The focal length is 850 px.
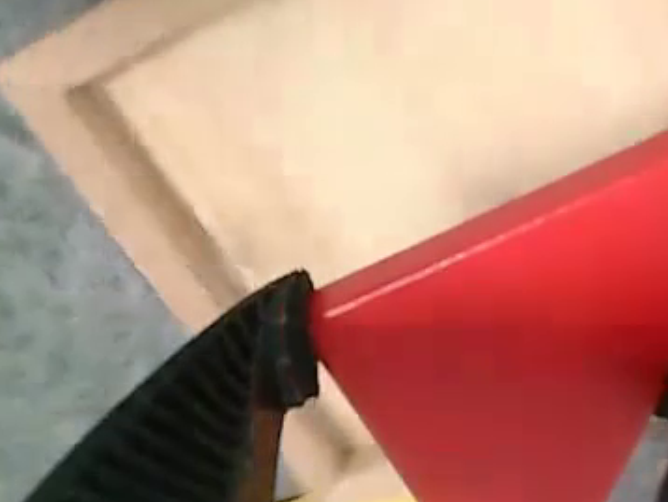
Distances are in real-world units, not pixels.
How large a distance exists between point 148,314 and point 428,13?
92 mm

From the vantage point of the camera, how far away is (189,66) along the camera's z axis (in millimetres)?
160

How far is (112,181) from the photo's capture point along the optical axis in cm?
17.0

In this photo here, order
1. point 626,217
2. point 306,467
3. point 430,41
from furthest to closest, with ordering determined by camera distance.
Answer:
point 306,467 > point 430,41 > point 626,217

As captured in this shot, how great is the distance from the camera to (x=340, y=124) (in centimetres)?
16.4

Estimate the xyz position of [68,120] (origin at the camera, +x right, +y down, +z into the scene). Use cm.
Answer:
(-5.0, -2.5, 16.2)

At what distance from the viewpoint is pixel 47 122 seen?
0.535 feet

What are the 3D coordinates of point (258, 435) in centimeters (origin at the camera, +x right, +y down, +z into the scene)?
(-0.9, 2.1, 10.1)

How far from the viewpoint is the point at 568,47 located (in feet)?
0.496

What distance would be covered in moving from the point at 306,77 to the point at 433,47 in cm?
2.5

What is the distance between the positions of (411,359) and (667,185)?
40 millimetres

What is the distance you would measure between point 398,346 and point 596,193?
3.3cm

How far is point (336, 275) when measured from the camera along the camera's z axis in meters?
0.181

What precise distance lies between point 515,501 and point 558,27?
82mm

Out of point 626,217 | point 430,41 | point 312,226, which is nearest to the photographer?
point 626,217

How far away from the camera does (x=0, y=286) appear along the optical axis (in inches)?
7.60

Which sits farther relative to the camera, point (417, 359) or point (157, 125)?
point (157, 125)

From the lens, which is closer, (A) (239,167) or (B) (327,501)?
(A) (239,167)

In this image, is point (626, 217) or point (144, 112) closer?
point (626, 217)

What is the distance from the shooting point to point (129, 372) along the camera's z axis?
205mm

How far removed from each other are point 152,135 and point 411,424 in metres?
0.081

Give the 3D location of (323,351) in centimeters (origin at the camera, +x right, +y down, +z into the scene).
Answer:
(-0.1, 1.3, 11.4)

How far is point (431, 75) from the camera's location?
0.157 metres
